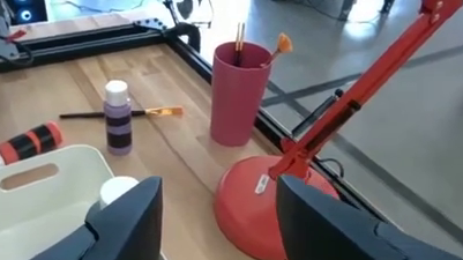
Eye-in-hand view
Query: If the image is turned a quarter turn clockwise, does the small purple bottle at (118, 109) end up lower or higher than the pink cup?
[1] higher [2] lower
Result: 1
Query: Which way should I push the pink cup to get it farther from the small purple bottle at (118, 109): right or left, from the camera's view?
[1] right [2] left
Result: 1
